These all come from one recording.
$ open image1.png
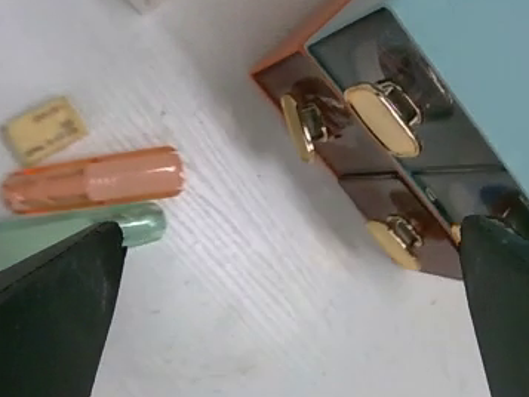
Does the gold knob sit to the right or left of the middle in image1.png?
Right.
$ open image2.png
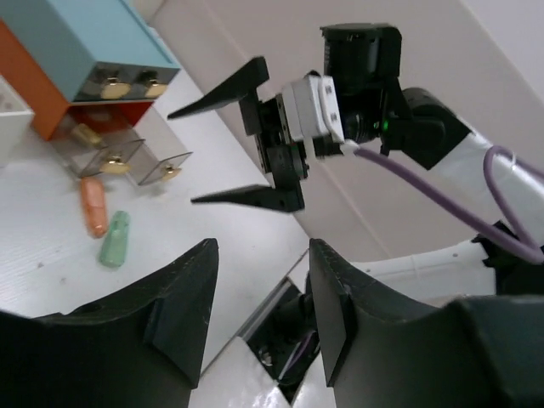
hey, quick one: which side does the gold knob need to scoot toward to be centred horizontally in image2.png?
Right.
